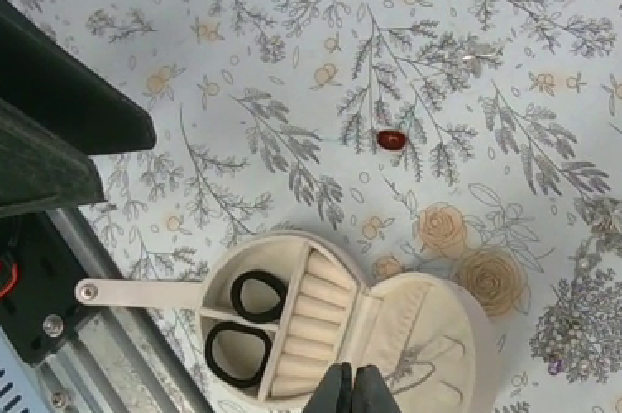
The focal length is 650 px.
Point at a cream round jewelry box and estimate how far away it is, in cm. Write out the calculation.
Position in the image: (283, 308)
Edges: (265, 406), (321, 238)
Apparent span = sqrt((321 - 265)^2 + (406 - 238)^2) = 177 px
Real span ≈ 9.8 cm
Depth = focal length * real span / apparent span = 650 * 9.8 / 177 = 36.0 cm
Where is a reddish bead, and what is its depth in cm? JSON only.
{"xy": [391, 139], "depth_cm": 37.6}
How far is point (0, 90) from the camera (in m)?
0.217
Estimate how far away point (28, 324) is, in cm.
43.2
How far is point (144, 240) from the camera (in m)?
0.423
